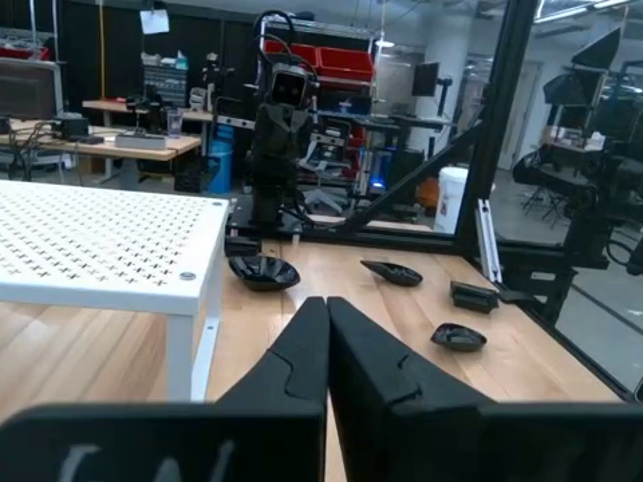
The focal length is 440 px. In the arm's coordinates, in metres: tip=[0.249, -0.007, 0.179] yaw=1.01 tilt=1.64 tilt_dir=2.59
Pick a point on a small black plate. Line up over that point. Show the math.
Small black plate: at (453, 335)
Spot straight below the gripper: below the image
Error right in the image ~ 0.194 m
Error up in the image ~ 0.337 m
Image right, in the arm's axes = (cos(yaw), sin(yaw)) = (cos(1.01), sin(1.01)) = (0.532, 0.847)
Image up, in the arm's axes = (-sin(yaw), cos(yaw)) = (-0.847, 0.532)
Move = error right * image right + error up * image up = 0.194 * (0.532, 0.847) + 0.337 * (-0.847, 0.532) = (-0.182, 0.344) m
Target = tip + move = (0.249, -0.007) + (-0.182, 0.344) = (0.067, 0.337) m
Distance to move = sqrt((-0.182)**2 + 0.344**2) = 0.389 m
Lined up already (within 0.02 m)? 0.389 >= 0.02, so no
